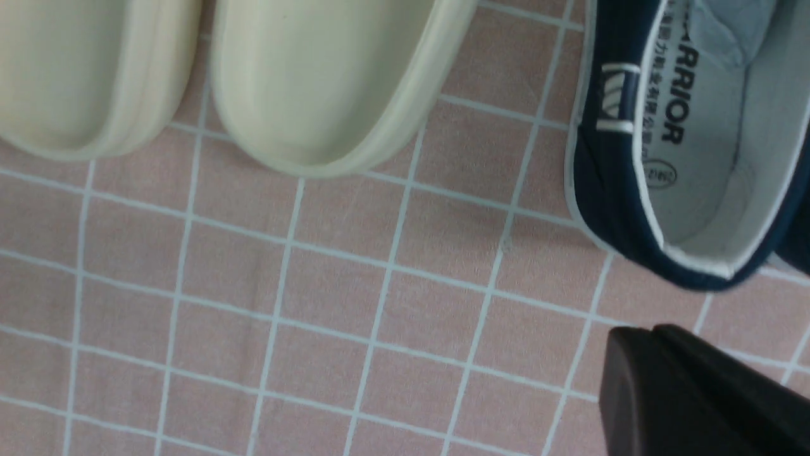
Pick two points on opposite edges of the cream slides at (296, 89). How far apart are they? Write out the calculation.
True size ≈ 9.3 cm
Opposite edges: (212, 89), (440, 89)
Size in pixels = 440 - 212 = 228 px
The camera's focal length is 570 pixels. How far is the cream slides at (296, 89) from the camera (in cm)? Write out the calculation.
Distance from the camera = focal length * true size / size in pixels = 570 * 9.3 / 228 = 23.2 cm
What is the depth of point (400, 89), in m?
0.224
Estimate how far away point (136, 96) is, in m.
0.235
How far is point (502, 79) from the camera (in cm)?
25.7
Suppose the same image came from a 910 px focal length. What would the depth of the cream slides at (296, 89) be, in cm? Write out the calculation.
Distance from the camera = focal length * true size / size in pixels = 910 * 9.3 / 228 = 37.1 cm
